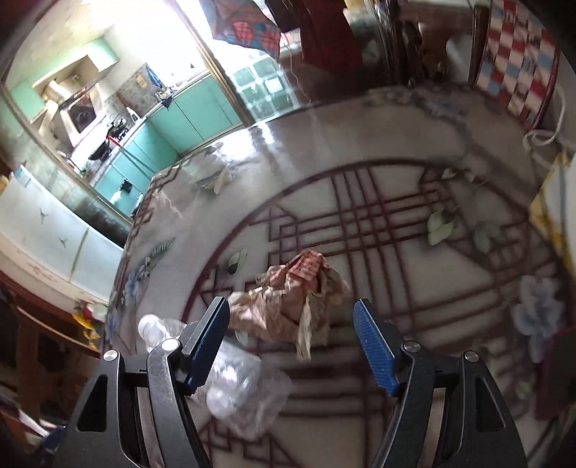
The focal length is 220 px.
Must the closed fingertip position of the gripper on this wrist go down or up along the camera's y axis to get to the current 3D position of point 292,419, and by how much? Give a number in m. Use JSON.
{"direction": "down", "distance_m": 0.108}

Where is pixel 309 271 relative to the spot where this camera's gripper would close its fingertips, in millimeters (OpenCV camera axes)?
(13, -17, 21)

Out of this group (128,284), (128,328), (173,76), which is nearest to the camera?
(128,328)

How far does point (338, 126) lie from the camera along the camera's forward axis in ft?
1.008

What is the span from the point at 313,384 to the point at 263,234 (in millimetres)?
164

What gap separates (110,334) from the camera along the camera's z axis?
275 millimetres

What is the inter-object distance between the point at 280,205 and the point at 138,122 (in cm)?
272.5

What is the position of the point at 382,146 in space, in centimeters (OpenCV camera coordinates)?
(12.3, -12.7, 25.4)

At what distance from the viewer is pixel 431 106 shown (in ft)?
0.867

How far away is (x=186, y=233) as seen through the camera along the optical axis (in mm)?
311

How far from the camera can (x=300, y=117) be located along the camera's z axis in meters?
0.364

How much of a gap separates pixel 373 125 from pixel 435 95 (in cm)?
17.6

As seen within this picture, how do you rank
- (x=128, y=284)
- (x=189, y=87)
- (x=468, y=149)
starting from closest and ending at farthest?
(x=468, y=149) → (x=128, y=284) → (x=189, y=87)

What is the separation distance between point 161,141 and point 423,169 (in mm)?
2724

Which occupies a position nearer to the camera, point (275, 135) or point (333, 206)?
point (333, 206)

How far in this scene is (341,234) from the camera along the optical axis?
21.3 cm

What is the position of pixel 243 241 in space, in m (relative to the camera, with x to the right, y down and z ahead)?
(-0.053, -0.003, 0.257)

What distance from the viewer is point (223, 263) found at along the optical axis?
0.251m

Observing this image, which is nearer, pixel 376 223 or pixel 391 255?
pixel 391 255

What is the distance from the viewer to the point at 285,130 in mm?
355

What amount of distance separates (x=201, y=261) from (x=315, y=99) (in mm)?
795

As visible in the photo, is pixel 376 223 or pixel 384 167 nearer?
pixel 376 223

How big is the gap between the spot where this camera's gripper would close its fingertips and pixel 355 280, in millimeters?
80

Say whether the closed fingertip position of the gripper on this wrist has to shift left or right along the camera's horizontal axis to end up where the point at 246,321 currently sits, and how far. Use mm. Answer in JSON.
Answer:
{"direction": "left", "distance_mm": 32}

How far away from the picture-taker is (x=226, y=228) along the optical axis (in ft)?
0.916

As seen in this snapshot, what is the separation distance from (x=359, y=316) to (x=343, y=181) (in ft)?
0.603

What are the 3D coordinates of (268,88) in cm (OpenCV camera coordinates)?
(-8.2, -62.5, 73.4)
